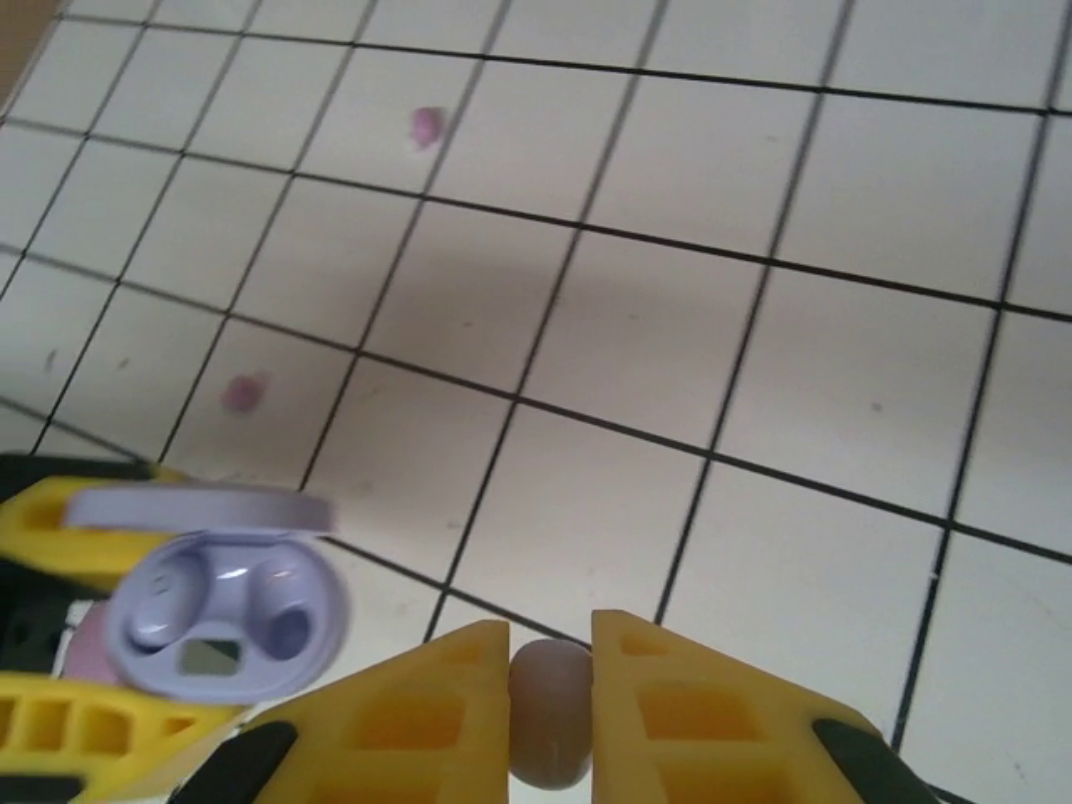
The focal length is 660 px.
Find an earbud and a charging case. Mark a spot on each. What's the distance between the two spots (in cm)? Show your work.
Earbud: at (173, 595), depth ~ 15.9 cm
Charging case: at (231, 615), depth ~ 16.2 cm
Offset in the image plane ~ 1.4 cm
Depth offset = 16.2 - 15.9 = 0.3 cm
Distance = sqrt(offset in the image plane**2 + depth offset**2) = sqrt(1.4**2 + 0.3**2) = 1.4 cm
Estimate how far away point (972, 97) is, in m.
0.32
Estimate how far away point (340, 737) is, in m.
0.06
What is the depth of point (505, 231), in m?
0.37
